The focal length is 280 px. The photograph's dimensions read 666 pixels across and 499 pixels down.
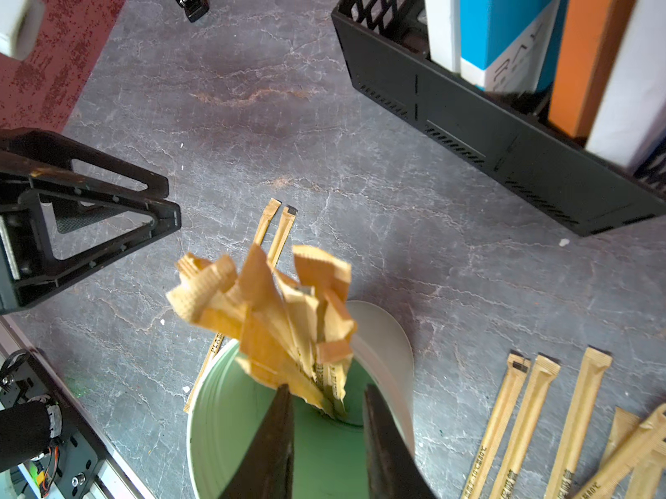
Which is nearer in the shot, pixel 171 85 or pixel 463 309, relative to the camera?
pixel 463 309

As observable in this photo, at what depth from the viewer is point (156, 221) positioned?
15.8 centimetres

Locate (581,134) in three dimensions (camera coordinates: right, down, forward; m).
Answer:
(0.149, -0.065, 0.169)

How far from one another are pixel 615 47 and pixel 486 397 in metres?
0.230

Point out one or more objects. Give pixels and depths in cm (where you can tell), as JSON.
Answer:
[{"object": "storage container", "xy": [238, 432], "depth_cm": 17.0}, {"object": "standing straws", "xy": [277, 310]}]

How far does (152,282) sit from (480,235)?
0.376 meters

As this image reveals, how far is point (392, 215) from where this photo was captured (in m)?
0.277

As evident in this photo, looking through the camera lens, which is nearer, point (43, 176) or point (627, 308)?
point (43, 176)

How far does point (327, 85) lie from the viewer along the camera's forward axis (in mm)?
313

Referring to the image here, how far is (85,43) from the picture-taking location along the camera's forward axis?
1.479 ft

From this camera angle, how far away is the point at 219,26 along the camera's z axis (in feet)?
1.207

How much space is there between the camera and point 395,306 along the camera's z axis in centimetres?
26.7

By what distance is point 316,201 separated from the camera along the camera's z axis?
30.1cm

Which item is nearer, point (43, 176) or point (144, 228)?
point (43, 176)

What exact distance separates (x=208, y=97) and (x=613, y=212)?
418mm

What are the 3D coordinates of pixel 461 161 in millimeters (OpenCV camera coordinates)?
(121, -77, 264)

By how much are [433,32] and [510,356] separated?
234 millimetres

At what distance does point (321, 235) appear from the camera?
296 millimetres
